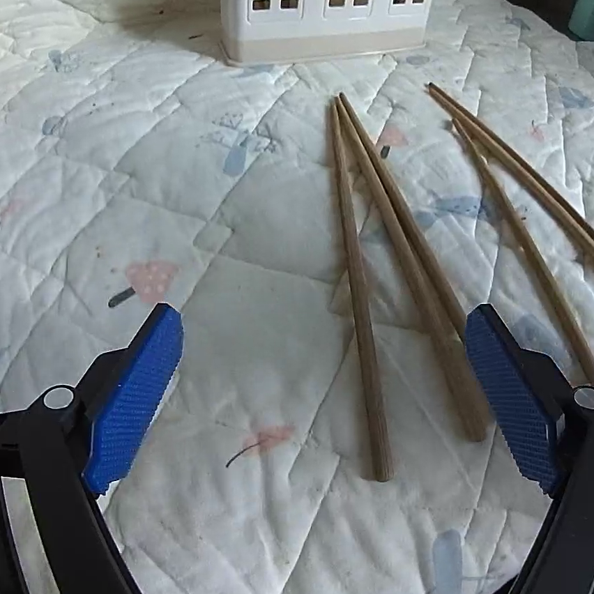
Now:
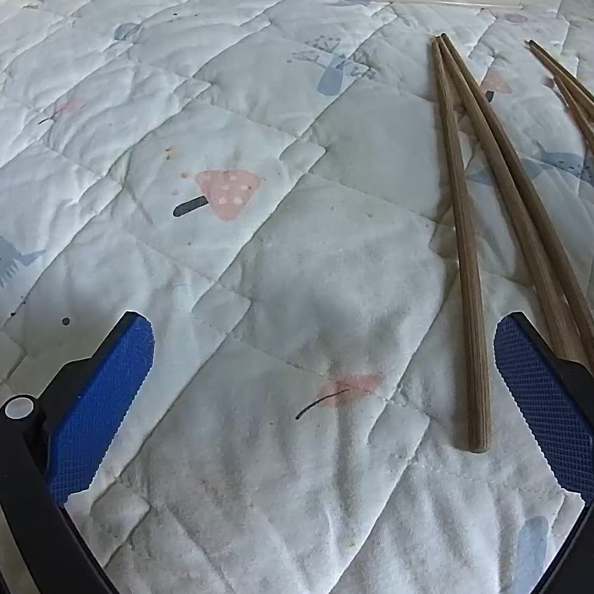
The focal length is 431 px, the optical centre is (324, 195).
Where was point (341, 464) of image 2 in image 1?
[268, 499]
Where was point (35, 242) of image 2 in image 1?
[0, 340]
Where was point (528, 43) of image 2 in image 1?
[427, 86]
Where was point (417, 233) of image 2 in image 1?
[316, 298]
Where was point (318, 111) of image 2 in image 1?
[224, 194]
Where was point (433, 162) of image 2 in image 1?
[329, 229]
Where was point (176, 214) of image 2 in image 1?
[110, 305]
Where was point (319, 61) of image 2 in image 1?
[224, 141]
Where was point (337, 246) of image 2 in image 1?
[246, 319]
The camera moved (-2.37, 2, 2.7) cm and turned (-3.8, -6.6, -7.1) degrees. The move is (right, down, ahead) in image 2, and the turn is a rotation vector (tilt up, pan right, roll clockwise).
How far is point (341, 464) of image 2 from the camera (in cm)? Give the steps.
Same point in image 1: (268, 499)
Lens distortion: too large to triangulate
Depth by eye ≈ 11.1 cm
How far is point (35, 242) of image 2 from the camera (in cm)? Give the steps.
Same point in image 1: (0, 340)
Lens distortion: too large to triangulate
Depth by eye ≈ 14.7 cm
